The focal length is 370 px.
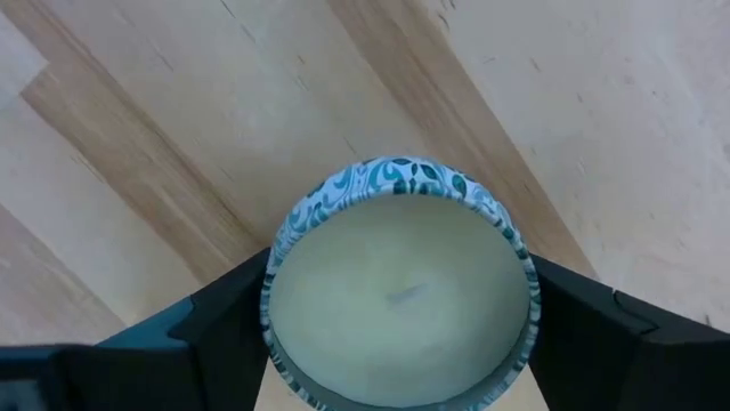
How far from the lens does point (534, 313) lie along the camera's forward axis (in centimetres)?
8.1

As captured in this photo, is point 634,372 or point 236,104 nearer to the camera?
point 634,372

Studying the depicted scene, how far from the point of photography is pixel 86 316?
12.2cm

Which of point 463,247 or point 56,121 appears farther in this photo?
point 56,121

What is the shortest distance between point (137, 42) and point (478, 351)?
0.386ft

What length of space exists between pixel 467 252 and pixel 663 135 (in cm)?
7.7

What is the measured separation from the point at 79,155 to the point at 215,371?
0.082 m

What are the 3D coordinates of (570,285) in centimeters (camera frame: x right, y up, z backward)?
(4.4, -1.7, -7.8)

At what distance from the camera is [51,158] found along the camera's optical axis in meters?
0.107

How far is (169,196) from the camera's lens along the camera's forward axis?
11.1 centimetres

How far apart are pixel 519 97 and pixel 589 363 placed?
6.9cm

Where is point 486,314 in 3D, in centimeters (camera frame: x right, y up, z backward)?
(2.8, -2.4, -8.4)

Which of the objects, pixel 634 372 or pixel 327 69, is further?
pixel 327 69

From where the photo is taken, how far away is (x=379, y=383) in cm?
8.9

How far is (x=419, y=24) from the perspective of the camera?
0.324 feet

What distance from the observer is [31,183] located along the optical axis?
0.357 feet

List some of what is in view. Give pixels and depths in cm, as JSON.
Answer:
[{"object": "blue-and-white patterned candle tin", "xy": [398, 298], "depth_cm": 8.6}]

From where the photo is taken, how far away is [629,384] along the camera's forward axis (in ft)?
0.201
